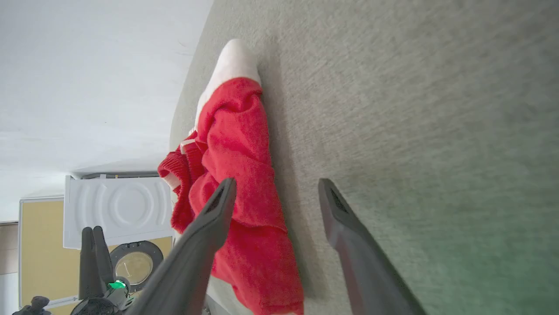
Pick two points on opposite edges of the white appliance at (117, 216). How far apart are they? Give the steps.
Physical span ≈ 43.9 cm
Edges: (117, 178), (118, 244)
Span in pixels = √((118 - 117)² + (244 - 178)²) = 66 px
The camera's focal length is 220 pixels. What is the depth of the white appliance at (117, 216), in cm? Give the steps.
Depth = focal length · physical span / span in pixels = 220 · 43.9 / 66 = 146.3 cm
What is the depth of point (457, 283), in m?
0.07
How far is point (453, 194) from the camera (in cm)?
7.0
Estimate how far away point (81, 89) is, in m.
0.65
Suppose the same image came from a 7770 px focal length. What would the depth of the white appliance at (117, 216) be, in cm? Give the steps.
Depth = focal length · physical span / span in pixels = 7770 · 43.9 / 66 = 5168.2 cm
